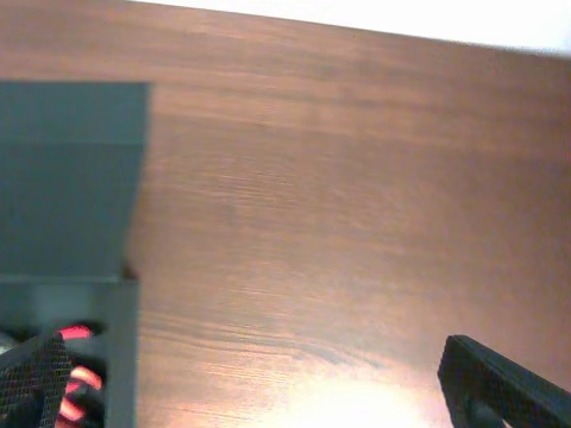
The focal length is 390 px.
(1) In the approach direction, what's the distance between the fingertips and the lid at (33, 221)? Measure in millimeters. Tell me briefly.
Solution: Roughly 284 mm.
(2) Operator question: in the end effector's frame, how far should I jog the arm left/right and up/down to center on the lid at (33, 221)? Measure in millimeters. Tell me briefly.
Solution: Shift 229 mm to the left and 102 mm down.
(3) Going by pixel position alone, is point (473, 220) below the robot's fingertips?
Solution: No.
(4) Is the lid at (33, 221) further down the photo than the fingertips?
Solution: No.
